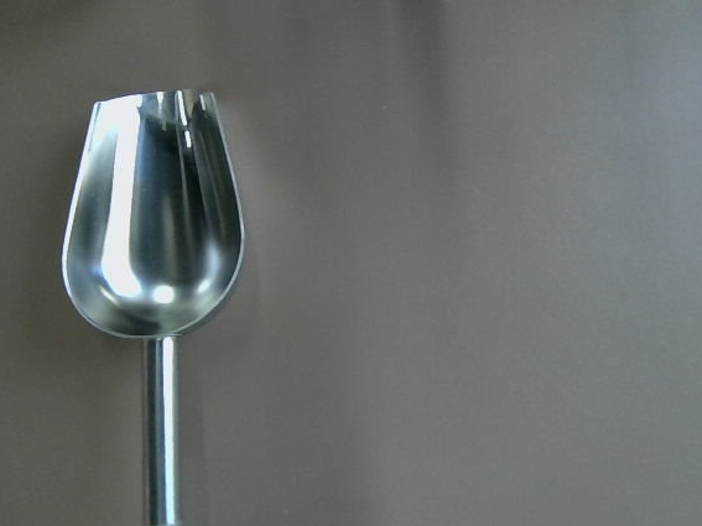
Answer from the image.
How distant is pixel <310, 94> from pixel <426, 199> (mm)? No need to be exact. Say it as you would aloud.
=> Eighty-nine millimetres
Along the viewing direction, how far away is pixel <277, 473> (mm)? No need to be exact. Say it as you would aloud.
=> Three hundred twenty millimetres
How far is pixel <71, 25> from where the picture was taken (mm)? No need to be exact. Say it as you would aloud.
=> Three hundred thirty-five millimetres
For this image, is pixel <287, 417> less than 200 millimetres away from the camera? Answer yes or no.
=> No
